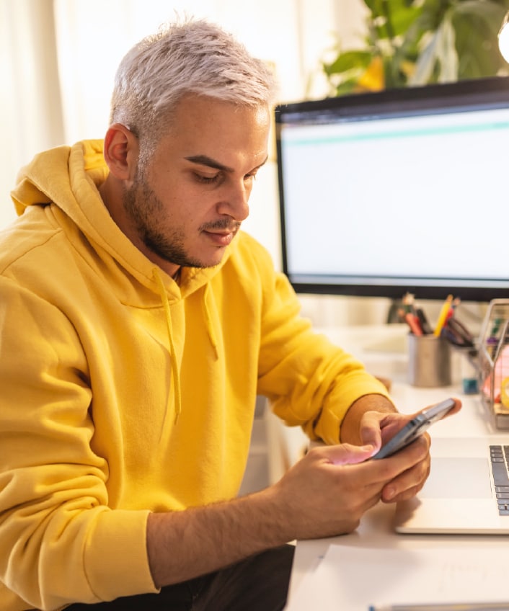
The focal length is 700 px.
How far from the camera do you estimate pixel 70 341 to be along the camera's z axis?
72 cm

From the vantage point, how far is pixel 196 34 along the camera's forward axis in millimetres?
815

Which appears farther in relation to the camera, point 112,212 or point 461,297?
point 461,297

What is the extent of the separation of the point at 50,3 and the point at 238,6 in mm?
448

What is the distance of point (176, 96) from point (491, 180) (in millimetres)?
586

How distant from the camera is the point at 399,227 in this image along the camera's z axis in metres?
1.23

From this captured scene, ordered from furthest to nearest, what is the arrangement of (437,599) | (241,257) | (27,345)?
(241,257) → (27,345) → (437,599)

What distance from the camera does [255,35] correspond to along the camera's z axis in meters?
1.75

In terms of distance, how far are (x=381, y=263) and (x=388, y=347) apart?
0.20 meters

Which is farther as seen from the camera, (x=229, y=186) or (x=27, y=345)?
(x=229, y=186)

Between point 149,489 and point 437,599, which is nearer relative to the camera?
point 437,599

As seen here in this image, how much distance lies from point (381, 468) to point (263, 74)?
18.7 inches

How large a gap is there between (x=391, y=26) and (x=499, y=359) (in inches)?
41.4

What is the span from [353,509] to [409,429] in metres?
0.09

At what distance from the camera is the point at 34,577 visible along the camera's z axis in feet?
2.09

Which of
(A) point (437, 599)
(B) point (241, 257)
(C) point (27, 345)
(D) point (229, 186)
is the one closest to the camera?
(A) point (437, 599)

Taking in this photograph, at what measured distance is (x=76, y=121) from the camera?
1670 mm

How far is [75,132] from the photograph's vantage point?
167 cm

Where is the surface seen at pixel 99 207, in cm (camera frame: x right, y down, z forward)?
(-18, -11, 79)

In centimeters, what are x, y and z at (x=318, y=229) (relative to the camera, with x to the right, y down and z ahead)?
(12, -14, 130)

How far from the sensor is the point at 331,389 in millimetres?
967

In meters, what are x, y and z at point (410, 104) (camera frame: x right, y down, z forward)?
(0.26, -0.33, 1.15)

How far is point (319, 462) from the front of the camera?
2.18ft
